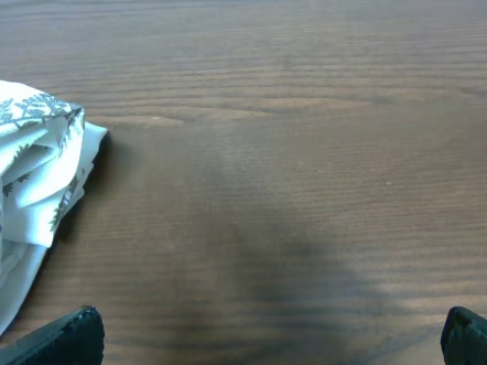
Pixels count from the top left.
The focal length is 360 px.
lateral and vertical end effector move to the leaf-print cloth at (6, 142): 11.7 centimeters left, 2.5 centimeters up
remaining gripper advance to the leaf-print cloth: 8.4 centimeters
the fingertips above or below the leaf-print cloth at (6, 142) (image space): below
